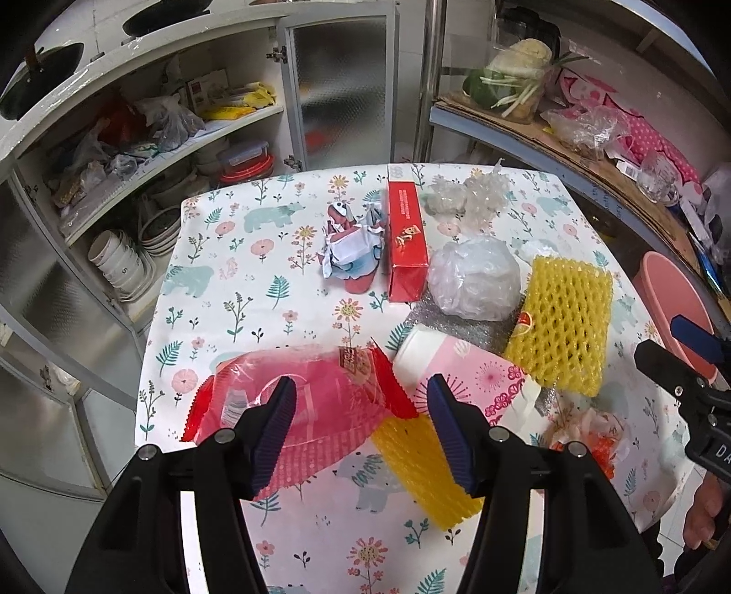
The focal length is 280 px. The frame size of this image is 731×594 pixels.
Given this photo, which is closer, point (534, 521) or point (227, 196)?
point (534, 521)

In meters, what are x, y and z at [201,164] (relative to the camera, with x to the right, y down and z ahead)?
(-0.638, -0.573, 0.864)

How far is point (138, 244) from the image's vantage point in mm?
761

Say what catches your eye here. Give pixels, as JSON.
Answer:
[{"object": "red bag", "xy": [335, 406]}, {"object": "yellow net", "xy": [425, 466]}]

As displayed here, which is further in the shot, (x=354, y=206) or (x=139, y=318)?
(x=139, y=318)

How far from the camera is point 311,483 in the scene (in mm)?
139

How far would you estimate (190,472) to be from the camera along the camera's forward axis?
61mm

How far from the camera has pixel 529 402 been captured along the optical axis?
0.13m

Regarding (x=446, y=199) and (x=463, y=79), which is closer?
(x=446, y=199)

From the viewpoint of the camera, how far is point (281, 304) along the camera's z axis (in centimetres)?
20.9

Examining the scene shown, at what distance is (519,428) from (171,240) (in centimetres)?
103.3

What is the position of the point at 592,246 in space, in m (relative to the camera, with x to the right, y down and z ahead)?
(0.279, -0.077, 0.252)

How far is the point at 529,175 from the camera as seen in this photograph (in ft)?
1.03

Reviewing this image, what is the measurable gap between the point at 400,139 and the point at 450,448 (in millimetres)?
646

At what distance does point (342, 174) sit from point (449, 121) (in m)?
0.33

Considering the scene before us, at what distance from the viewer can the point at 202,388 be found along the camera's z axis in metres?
0.15

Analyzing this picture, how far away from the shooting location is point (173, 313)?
0.651ft

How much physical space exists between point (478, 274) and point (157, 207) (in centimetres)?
119.9
